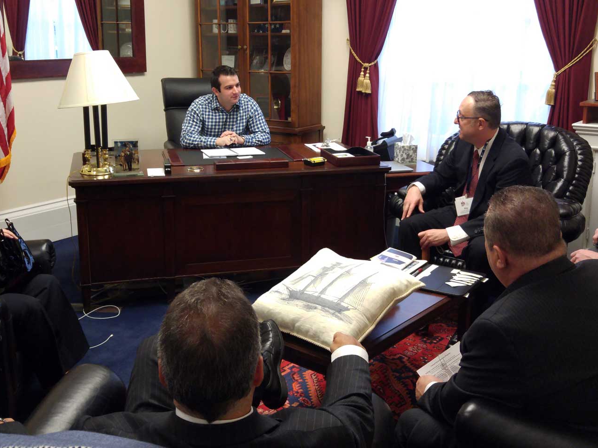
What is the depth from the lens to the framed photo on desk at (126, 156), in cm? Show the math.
Edges: (126, 139), (126, 172)
True size across the line of sight ~ 18.3 cm
Size in pixels = 172 - 139 = 33 px
Focal length ~ 650 px
Distance = focal length * true size / size in pixels = 650 * 18.3 / 33 = 360.5 cm
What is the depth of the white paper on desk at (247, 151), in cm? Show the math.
Edges: (230, 149), (265, 153)
True size across the line of sight ~ 21.2 cm
Size in pixels = sqrt((265 - 230)**2 + (153 - 149)**2) = 35 px
Distance = focal length * true size / size in pixels = 650 * 21.2 / 35 = 393.7 cm
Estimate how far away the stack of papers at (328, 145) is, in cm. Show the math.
Edges: (308, 147), (344, 146)
True size across the line of sight ~ 22.9 cm
Size in pixels = sqrt((344 - 308)**2 + (147 - 146)**2) = 36 px
Distance = focal length * true size / size in pixels = 650 * 22.9 / 36 = 413.5 cm
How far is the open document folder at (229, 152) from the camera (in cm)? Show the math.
Edges: (202, 154), (264, 152)
True size across the line of sight ~ 37.4 cm
Size in pixels = sqrt((264 - 202)**2 + (154 - 152)**2) = 62 px
Distance = focal length * true size / size in pixels = 650 * 37.4 / 62 = 392.1 cm
